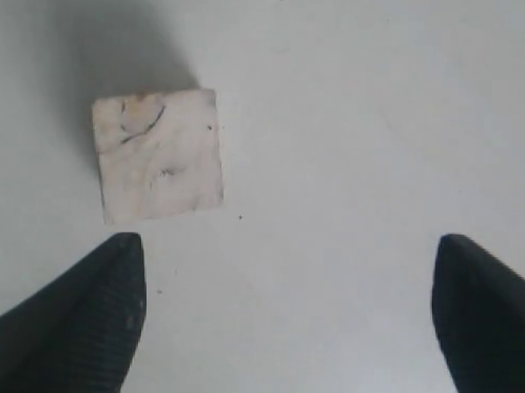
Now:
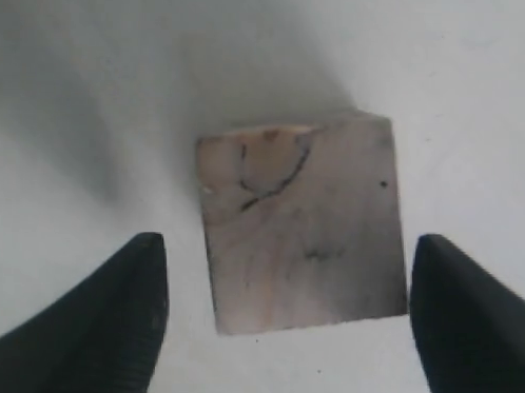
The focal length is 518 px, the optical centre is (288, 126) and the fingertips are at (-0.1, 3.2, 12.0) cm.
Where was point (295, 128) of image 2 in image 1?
[155, 93]
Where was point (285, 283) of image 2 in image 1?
[148, 189]
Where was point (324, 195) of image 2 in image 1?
[174, 134]
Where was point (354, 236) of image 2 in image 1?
[192, 159]
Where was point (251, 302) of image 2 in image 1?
[127, 201]
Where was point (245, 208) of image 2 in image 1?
[123, 142]
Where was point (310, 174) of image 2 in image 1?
[165, 121]
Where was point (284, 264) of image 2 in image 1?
[148, 177]
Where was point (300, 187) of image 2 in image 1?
[159, 129]
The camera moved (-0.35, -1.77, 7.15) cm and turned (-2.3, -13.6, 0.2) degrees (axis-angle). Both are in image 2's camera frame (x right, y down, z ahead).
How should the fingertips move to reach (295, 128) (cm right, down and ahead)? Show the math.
Match in image 1: (155, 93)
Lens distortion: small
Without the rotation = (155, 93) rotated by (2.3, 13.6, -0.2) degrees = (280, 74)
Disparity in y = 74 - 128 = -54 px
Pixels from centre = 74 - 126 = -52 px
Depth = (focal length * move down - pixels from centre * move ahead) / disparity = (518 * (-1.77) - (-52) * 7.15) / (-54) = (-916.86 - (-371.8)) / (-54) = -545.06 / (-54) = 10.1 cm
Right of the camera = (x - centre x) * depth / focal length = (295 - 288) * 10.1 / 518 = 0.1 cm
Down from the camera = (y - centre y) * depth / focal length = (128 - 126) * 10.1 / 518 = 0.0 cm
Offset = (right, down, depth) - fingertips = (0.1, 0.0, 10.1) - (-0.1, 3.2, 12.0) = (0.2, -3.2, -1.9) cm
Would closing now pinch that exact spot? no
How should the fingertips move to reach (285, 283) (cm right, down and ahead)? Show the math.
Match in image 1: (148, 189)
Lens distortion: small
Without the rotation = (148, 189) rotated by (2.3, 13.6, -0.2) degrees = (275, 166)
Disparity in y = 166 - 283 = -117 px
Pixels from centre = 166 - 126 = 40 px
Depth = (focal length * move down - pixels from centre * move ahead) / disparity = (518 * (-1.77) - 40 * 7.15) / (-117) = (-916.86 - 286) / (-117) = -1202.86 / (-117) = 10.3 cm
Right of the camera = (x - centre x) * depth / focal length = (285 - 288) * 10.3 / 518 = -0.1 cm
Down from the camera = (y - centre y) * depth / focal length = (283 - 126) * 10.3 / 518 = 3.1 cm
Offset = (right, down, depth) - fingertips = (-0.1, 3.1, 10.3) - (-0.1, 3.2, 12.0) = (0.0, -0.1, -1.7) cm
Would closing now pinch that exact spot? yes
